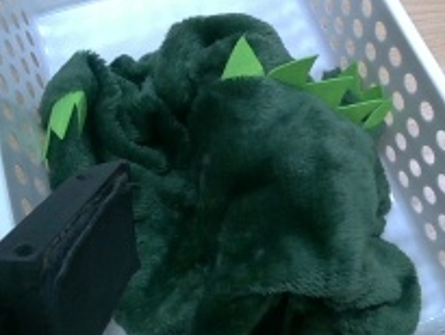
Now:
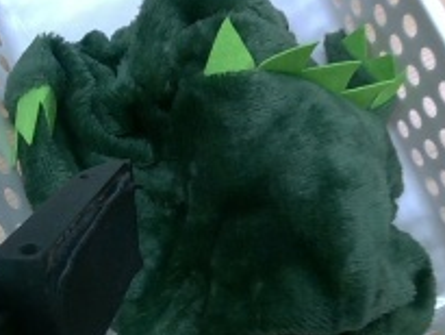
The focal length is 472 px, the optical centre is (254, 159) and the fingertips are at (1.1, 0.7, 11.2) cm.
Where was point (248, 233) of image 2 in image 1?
[253, 208]
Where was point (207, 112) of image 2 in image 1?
[222, 108]
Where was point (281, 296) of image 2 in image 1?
[280, 258]
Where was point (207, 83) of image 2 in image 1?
[223, 86]
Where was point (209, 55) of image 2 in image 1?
[226, 64]
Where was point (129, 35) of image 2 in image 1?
[154, 58]
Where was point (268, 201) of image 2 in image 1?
[272, 179]
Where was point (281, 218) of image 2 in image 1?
[282, 193]
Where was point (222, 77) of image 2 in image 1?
[237, 79]
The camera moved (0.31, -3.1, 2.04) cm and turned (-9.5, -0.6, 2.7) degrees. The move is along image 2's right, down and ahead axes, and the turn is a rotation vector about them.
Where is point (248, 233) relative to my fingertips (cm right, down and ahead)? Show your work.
Same point in image 1: (253, 208)
Lens distortion: small
Corrected for the turn = (253, 208) rotated by (9.5, 0.6, -2.7) degrees = (258, 129)
Parallax in y = 129 - 233 = -104 px
Pixels from centre = 129 - 159 = -30 px
Depth = (focal length * move down - pixels from centre * move ahead) / parallax = (472 * (-3.1) - (-30) * 2.04) / (-104) = (-1463.2 - (-61.2)) / (-104) = -1402 / (-104) = 13.5 cm
Right of the camera = (x - centre x) * depth / focal length = (248 - 254) * 13.5 / 472 = -0.2 cm
Down from the camera = (y - centre y) * depth / focal length = (233 - 159) * 13.5 / 472 = 2.1 cm
From the fingertips = (right, down, depth) - fingertips = (-0.2, 2.1, 13.5) - (1.1, 0.7, 11.2) = (-1.3, 1.4, 2.3) cm
Between the fingers? no
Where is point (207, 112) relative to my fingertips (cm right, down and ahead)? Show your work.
Same point in image 1: (222, 108)
Lens distortion: small
Corrected for the turn = (222, 108) rotated by (9.5, 0.6, -2.7) degrees = (222, 28)
Parallax in y = 28 - 112 = -84 px
Pixels from centre = 28 - 159 = -131 px
Depth = (focal length * move down - pixels from centre * move ahead) / parallax = (472 * (-3.1) - (-131) * 2.04) / (-84) = (-1463.2 - (-267.24)) / (-84) = -1195.96 / (-84) = 14.2 cm
Right of the camera = (x - centre x) * depth / focal length = (207 - 254) * 14.2 / 472 = -1.4 cm
Down from the camera = (y - centre y) * depth / focal length = (112 - 159) * 14.2 / 472 = -1.4 cm
From the fingertips = (right, down, depth) - fingertips = (-1.4, -1.4, 14.2) - (1.1, 0.7, 11.2) = (-2.5, -2.1, 3.0) cm
Between the fingers? no
